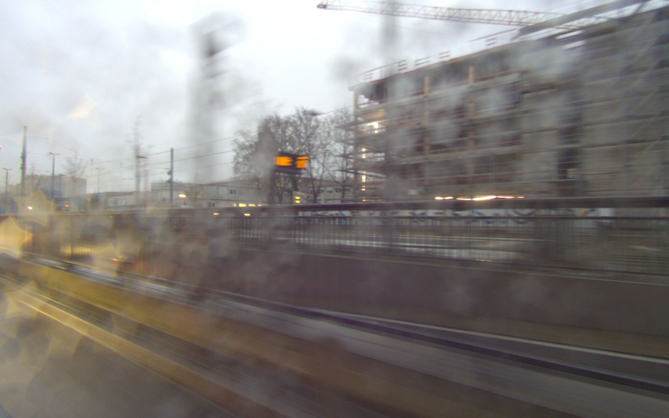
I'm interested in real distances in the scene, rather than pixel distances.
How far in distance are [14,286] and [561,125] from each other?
42.9 metres

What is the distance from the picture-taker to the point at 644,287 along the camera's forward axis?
21.3 feet

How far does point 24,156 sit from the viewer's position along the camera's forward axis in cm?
3659

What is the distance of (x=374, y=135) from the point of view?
52.3m

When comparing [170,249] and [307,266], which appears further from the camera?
[170,249]

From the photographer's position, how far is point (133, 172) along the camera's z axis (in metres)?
20.3

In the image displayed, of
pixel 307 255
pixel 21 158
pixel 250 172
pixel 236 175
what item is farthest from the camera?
pixel 236 175

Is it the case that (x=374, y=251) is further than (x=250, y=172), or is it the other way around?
(x=250, y=172)

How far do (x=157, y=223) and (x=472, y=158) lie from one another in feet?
122

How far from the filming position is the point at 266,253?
11799 millimetres

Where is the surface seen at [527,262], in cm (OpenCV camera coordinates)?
(357, 97, 776)

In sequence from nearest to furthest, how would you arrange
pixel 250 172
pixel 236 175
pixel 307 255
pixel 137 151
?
pixel 307 255 < pixel 137 151 < pixel 250 172 < pixel 236 175

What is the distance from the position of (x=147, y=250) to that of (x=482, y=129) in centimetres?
4197

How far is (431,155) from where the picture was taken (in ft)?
162

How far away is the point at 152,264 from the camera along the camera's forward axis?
646 inches

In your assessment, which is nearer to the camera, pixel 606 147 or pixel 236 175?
pixel 606 147

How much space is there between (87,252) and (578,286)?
27.0 ft

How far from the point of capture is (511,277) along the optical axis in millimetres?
7650

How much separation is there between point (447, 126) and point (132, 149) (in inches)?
1454

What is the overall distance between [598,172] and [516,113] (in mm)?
9305

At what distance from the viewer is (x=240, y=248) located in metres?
13.0

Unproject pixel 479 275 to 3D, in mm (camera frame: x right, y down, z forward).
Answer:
(2761, 1246, 7956)

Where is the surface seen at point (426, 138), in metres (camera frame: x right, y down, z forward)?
(11.07, -8.31, 49.70)
